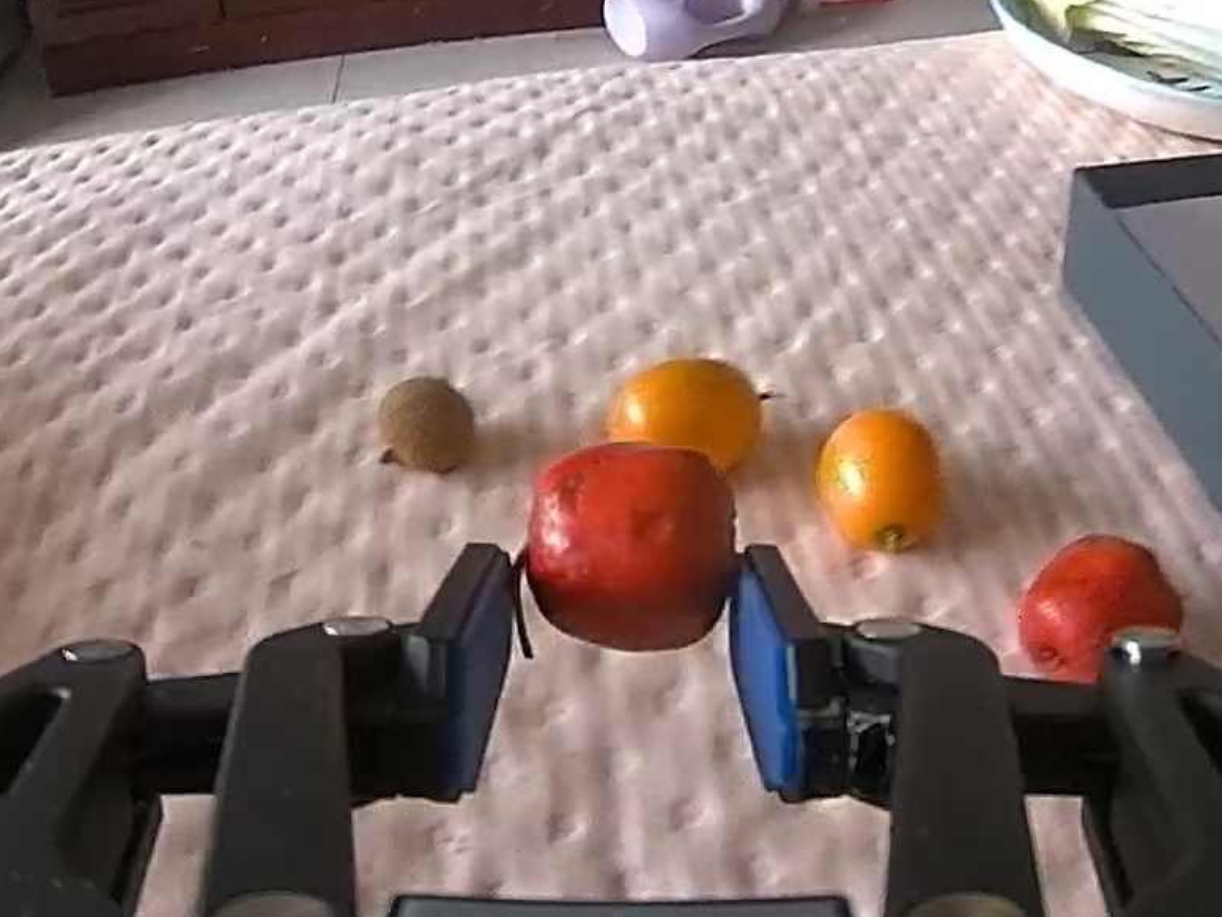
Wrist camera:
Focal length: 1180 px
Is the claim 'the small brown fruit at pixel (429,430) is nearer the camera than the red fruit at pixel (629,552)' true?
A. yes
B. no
B
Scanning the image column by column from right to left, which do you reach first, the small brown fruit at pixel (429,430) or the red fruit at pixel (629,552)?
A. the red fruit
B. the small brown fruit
A
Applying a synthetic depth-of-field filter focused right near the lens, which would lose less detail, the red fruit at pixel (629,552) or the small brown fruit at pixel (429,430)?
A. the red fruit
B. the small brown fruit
A
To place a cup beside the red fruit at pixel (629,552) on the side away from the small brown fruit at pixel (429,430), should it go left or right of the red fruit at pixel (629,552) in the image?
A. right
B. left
A
